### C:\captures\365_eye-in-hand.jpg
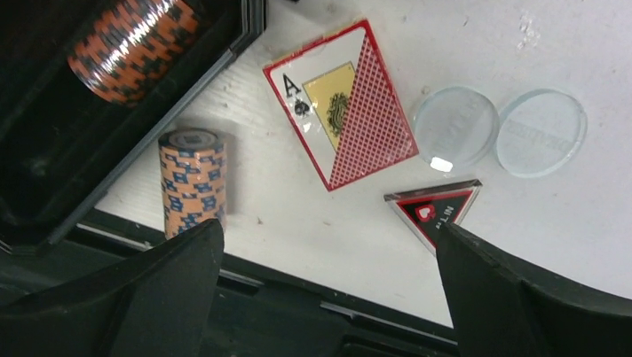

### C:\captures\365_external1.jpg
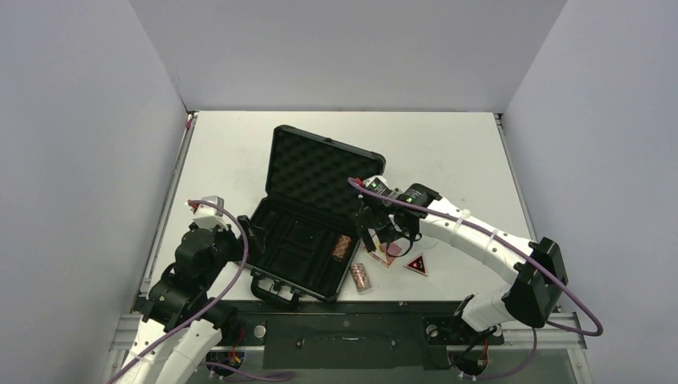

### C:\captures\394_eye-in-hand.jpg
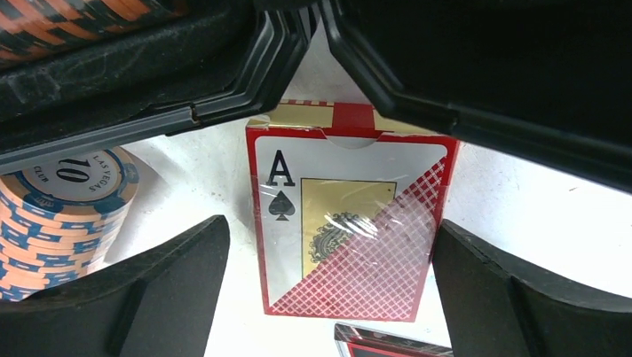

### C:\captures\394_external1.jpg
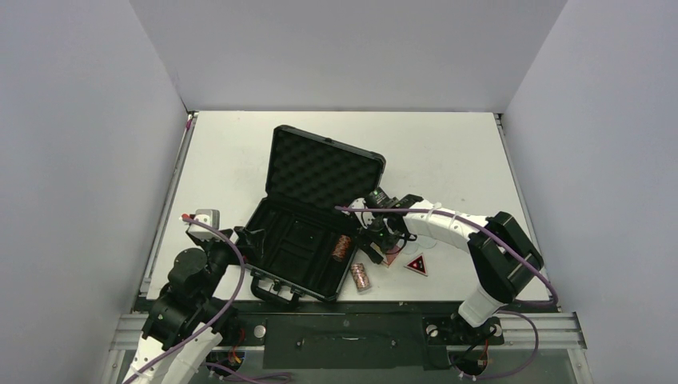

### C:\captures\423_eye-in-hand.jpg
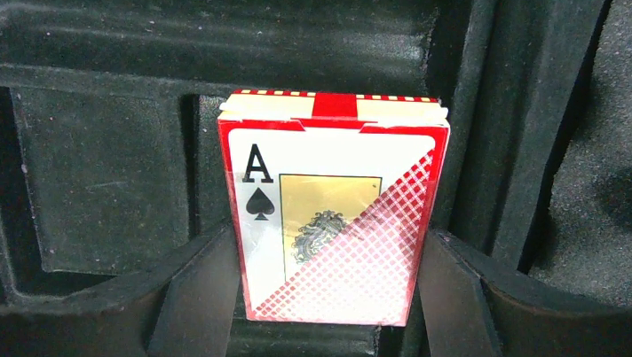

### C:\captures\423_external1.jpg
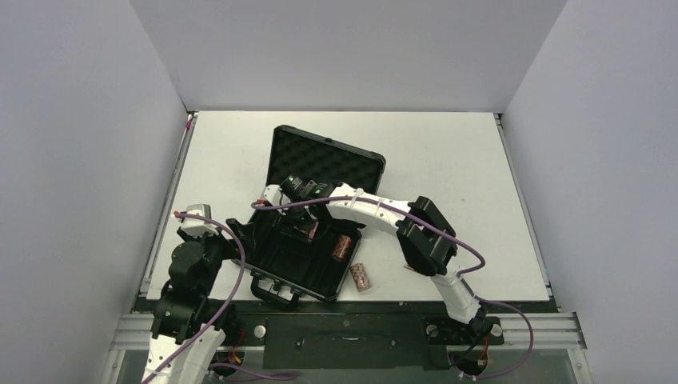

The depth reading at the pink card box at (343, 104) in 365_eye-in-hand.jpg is 9.1 inches.
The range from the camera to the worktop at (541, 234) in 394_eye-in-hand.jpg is 6.2 inches.
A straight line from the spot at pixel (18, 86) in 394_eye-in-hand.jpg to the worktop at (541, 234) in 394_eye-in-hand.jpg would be 7.3 inches long.
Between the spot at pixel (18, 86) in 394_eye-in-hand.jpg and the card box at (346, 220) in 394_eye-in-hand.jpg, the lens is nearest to the spot at pixel (18, 86) in 394_eye-in-hand.jpg.
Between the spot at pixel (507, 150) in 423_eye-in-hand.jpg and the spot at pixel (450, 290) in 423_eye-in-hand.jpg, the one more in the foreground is the spot at pixel (450, 290) in 423_eye-in-hand.jpg.
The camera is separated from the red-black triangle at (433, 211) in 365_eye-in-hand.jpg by 11.0 inches.
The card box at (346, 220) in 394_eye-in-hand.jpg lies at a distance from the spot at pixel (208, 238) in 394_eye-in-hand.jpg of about 1.8 inches.
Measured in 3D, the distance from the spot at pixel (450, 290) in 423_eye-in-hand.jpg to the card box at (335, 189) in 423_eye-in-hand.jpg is 1.7 inches.
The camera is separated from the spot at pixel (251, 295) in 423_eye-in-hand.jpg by 5.7 inches.
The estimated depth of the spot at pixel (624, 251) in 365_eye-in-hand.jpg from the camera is 12.2 inches.
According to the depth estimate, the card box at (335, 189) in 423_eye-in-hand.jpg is 4.5 inches from the camera.
